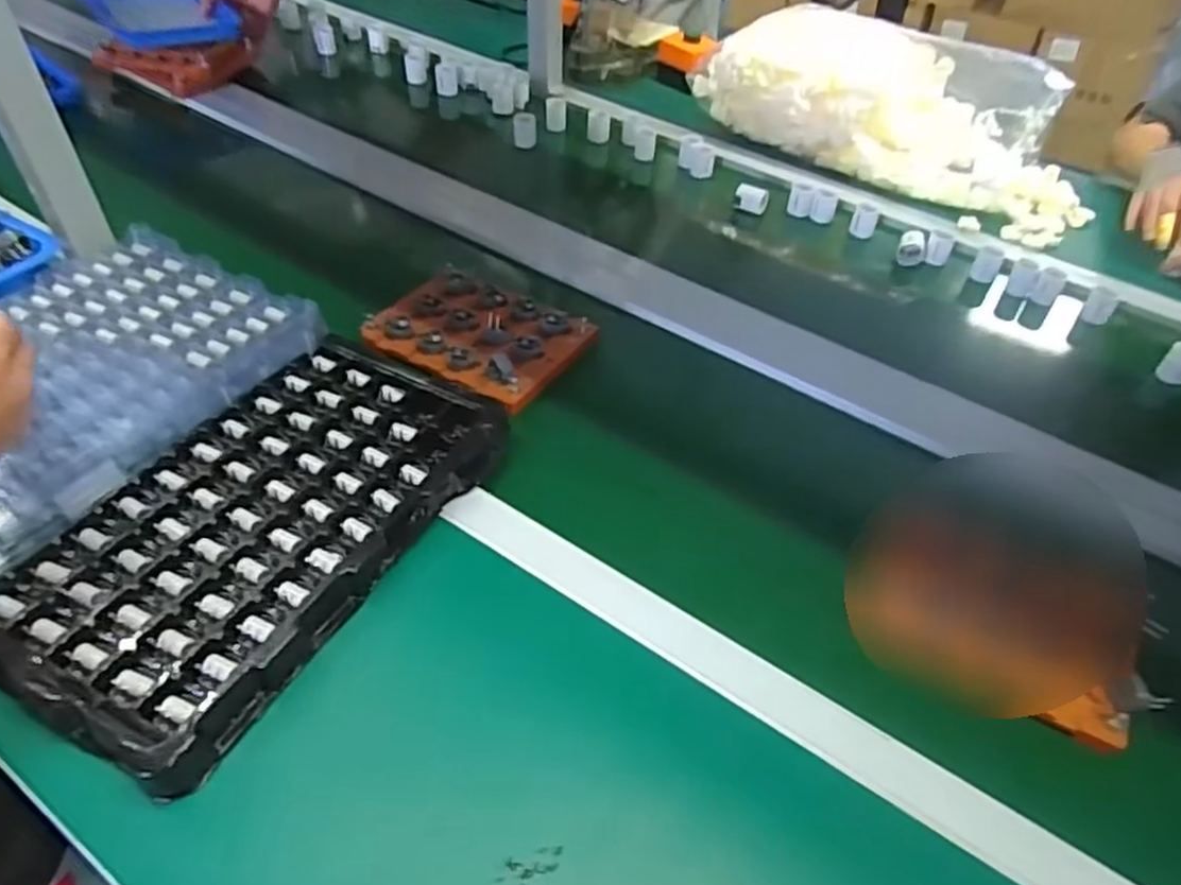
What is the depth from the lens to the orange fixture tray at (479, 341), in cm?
74.3
